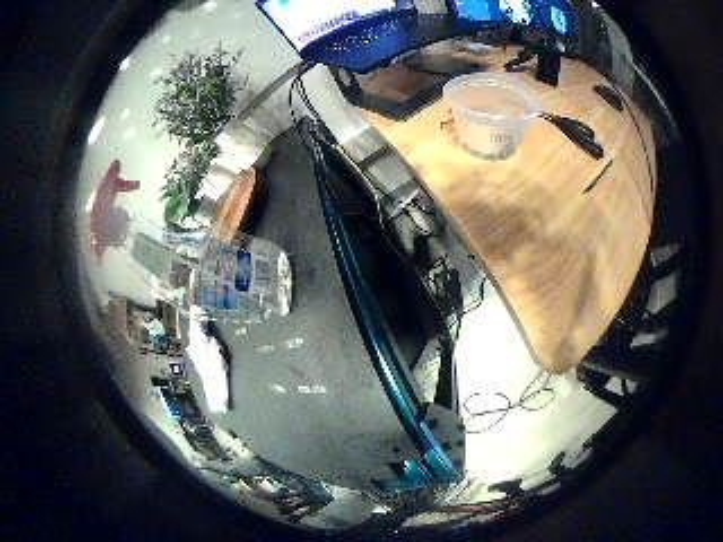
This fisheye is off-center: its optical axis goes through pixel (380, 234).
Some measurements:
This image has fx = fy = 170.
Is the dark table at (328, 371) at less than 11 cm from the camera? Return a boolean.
False
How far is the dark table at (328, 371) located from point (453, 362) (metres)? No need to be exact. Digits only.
0.51
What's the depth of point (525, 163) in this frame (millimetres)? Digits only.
172
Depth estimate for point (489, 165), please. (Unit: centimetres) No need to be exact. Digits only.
19
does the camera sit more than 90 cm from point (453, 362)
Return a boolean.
False
